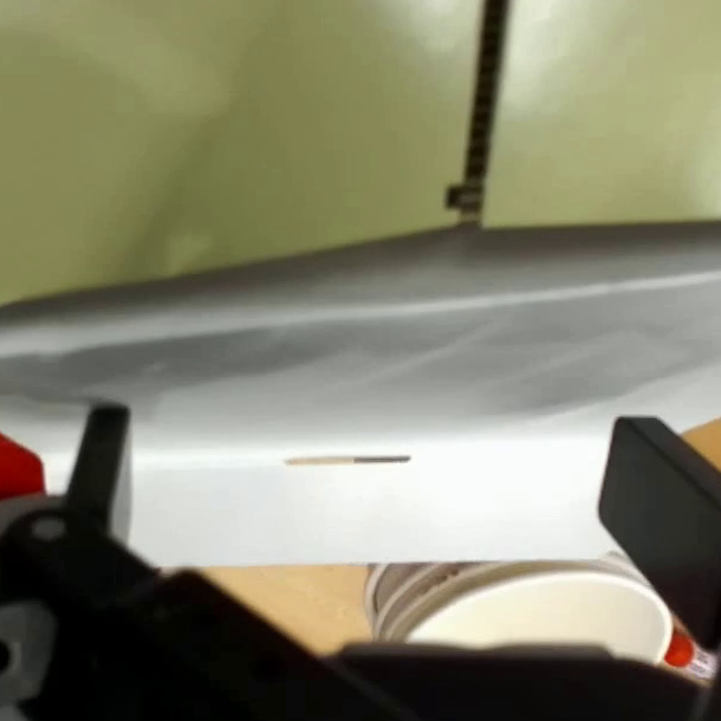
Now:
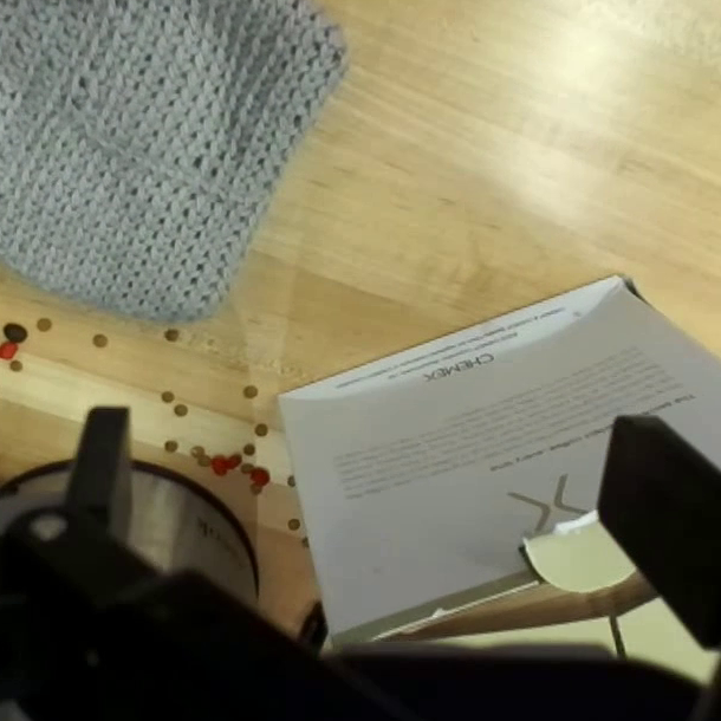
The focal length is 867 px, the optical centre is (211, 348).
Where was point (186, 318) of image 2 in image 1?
out of view
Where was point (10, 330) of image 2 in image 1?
out of view
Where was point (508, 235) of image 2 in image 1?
out of view
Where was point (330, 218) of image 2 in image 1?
out of view
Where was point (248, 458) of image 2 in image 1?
out of view
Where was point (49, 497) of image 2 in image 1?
on the gripper
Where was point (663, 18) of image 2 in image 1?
out of view
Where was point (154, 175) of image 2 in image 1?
out of view
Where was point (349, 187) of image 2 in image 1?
out of view
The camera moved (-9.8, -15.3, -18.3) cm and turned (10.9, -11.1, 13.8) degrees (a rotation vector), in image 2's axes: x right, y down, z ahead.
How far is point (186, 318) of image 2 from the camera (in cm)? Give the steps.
Match in image 1: out of view, so can't triangulate
Depth by eye ≈ 34.8 cm
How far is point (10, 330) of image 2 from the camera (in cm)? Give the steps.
Match in image 1: out of view, so can't triangulate
Depth by eye ≈ 37.6 cm
